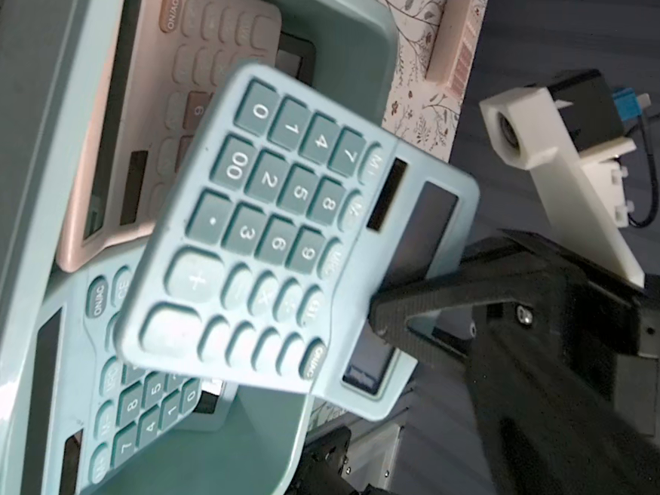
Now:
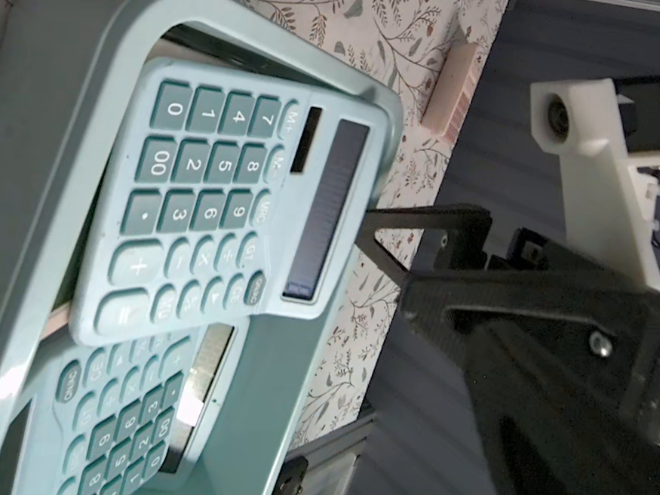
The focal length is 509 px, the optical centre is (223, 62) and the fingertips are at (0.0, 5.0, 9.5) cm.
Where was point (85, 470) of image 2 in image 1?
[122, 394]
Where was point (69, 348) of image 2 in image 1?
[93, 262]
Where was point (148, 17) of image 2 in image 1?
out of view
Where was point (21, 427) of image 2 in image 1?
[53, 338]
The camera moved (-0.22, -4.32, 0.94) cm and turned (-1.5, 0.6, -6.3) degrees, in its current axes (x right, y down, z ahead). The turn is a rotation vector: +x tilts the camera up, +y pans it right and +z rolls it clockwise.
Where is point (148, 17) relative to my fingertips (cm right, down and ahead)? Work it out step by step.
Same point in image 1: out of view, so can't triangulate
Depth ≈ 16.0 cm
Right of the camera = (x − centre x) × depth / focal length = (148 − 223) × 16.0 / 509 = -2.4 cm
Down from the camera = (y − centre y) × depth / focal length = (17 − 62) × 16.0 / 509 = -1.4 cm
From the fingertips = (right, down, depth) − fingertips = (-2.4, -1.4, 16.0) − (0.0, 5.0, 9.5) = (-2.4, -6.4, 6.5) cm
Between the fingers? no
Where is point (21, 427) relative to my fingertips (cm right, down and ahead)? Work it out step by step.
Same point in image 1: (53, 338)
Lens distortion: small
With the camera's turn undone = (53, 338) rotated by (1.5, -0.6, 6.3) degrees = (21, 302)
Disparity in y = 302 − 427 = -125 px
Pixels from centre = 302 − 62 = 240 px
Depth = (focal length × move down − pixels from centre × move ahead) / disparity = (509 × (-4.32) − 240 × 0.94) / (-125) = (-2198.88 − 225.6) / (-125) = -2424.48 / (-125) = 19.4 cm
Right of the camera ≈ -7.7 cm
Down from the camera ≈ 13.0 cm
From the fingertips = (right, down, depth) − fingertips = (-7.7, 13.0, 19.4) − (0.0, 5.0, 9.5) = (-7.7, 8.0, 9.9) cm
Between the fingers? no
